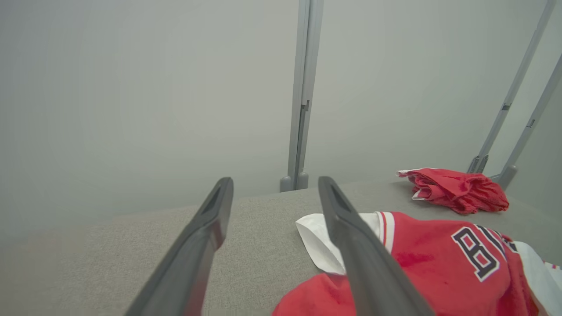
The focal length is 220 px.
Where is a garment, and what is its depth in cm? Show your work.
Pixel: (457, 190)
Opposite edges: (414, 187), (505, 197)
Size in the image = sqrt((505 - 414)^2 + (197 - 187)^2) = 92 px
Real size ≈ 17.0 cm
Depth = focal length * real size / size in the image = 220 * 17.0 / 92 = 40.7 cm
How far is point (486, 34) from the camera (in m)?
0.777
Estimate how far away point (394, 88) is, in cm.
75.8
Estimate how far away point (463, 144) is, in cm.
102.4
